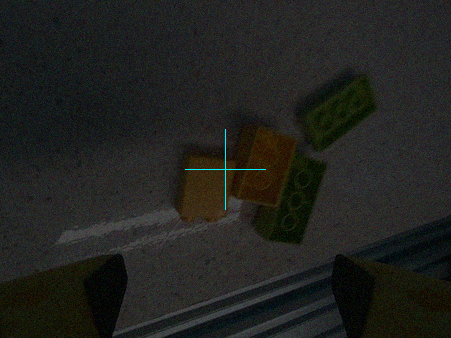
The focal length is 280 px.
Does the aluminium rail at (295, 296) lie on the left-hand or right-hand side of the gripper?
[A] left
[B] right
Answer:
B
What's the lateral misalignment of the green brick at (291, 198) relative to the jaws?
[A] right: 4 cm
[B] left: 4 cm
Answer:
A
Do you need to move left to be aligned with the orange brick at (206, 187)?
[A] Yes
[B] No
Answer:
A
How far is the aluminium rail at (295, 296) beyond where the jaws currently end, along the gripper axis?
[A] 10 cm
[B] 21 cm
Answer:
A
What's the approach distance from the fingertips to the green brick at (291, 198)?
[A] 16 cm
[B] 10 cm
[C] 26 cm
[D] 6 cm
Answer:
B
